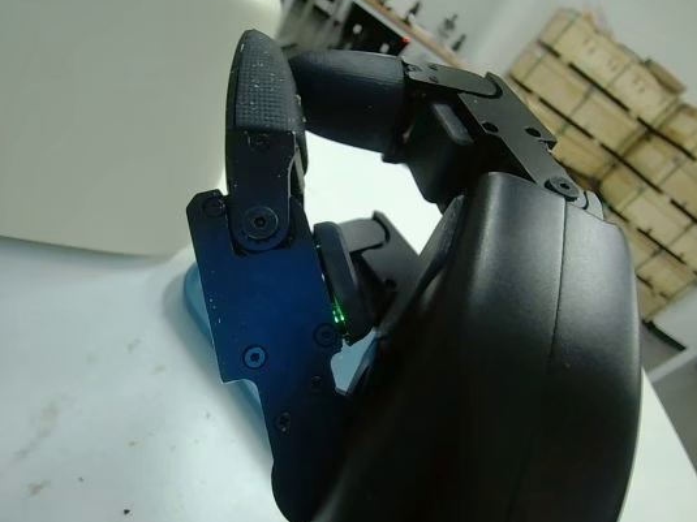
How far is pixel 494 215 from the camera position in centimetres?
6.6

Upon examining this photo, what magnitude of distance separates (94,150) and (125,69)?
0.043 m

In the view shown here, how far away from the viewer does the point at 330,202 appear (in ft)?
1.290

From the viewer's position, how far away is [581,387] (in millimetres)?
53

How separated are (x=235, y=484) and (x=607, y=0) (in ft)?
10.512

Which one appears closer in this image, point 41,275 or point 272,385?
point 272,385

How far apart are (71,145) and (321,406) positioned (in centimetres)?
18.1

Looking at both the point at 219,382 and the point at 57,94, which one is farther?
the point at 219,382

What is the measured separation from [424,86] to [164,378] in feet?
0.570

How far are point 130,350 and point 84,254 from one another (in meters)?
0.062

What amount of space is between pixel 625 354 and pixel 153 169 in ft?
0.695

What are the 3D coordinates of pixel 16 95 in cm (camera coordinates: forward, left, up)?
(16.0, 13.3, 6.6)

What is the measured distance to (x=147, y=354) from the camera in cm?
19.5

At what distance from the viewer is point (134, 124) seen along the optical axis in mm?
184

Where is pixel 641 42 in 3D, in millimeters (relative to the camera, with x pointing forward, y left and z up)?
(2361, -1823, 1362)

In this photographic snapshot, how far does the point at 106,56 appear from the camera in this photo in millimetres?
160

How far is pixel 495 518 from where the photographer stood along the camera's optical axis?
0.048 m

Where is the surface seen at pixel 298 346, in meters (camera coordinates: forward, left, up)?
(0.071, 0.009, -0.016)

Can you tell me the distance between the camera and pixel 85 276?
20.5 cm

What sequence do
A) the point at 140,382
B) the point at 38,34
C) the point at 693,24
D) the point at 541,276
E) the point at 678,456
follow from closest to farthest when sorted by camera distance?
the point at 541,276
the point at 38,34
the point at 140,382
the point at 678,456
the point at 693,24

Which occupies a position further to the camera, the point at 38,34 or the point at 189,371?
the point at 189,371

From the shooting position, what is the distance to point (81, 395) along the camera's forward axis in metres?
0.171

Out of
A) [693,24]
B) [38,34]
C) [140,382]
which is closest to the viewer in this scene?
[38,34]
